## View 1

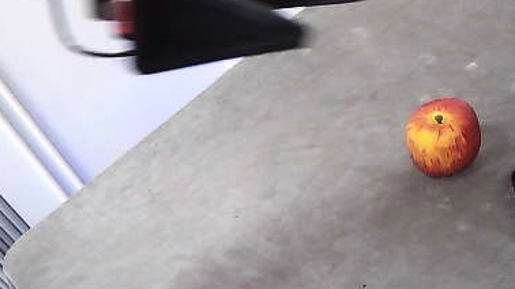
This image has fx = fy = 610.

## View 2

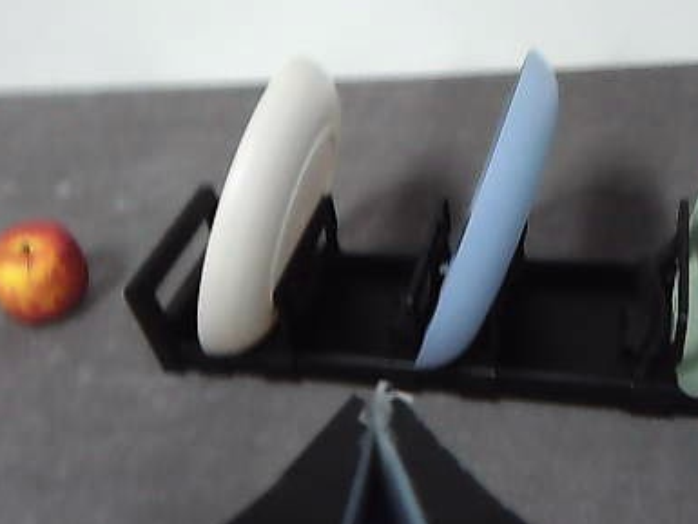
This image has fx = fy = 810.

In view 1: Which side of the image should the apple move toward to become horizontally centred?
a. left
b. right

a. left

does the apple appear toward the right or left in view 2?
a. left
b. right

a. left

